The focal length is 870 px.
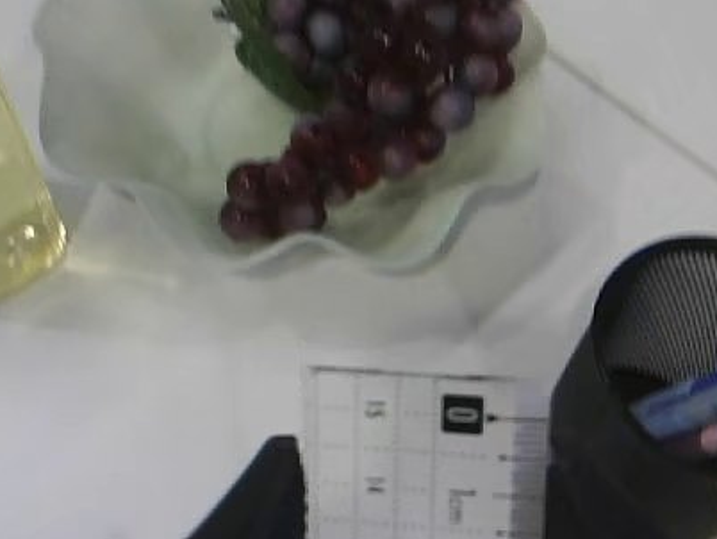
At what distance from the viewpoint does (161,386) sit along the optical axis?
14.21 inches

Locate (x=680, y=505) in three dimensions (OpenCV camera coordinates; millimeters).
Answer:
(100, 73, 265)

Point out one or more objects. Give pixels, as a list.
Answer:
- black mesh pen holder (708, 418)

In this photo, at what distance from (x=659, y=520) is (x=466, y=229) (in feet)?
0.547

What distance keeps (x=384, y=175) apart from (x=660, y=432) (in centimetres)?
14.7

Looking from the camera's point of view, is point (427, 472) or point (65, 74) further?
point (65, 74)

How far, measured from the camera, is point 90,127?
0.379 m

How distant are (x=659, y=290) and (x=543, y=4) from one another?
9.60 inches

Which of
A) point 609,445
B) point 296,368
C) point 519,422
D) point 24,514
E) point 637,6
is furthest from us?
point 637,6

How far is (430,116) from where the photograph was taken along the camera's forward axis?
1.167ft

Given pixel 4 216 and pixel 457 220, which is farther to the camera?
pixel 457 220

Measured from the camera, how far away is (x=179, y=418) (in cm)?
35.4

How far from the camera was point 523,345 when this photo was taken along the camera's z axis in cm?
37.4

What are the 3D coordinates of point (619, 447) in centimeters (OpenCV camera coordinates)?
(8.0, 5.4, 26.2)

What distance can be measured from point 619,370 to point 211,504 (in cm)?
16.7

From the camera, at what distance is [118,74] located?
410mm

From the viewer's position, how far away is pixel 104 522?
33.2 centimetres

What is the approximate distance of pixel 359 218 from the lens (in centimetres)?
39.9
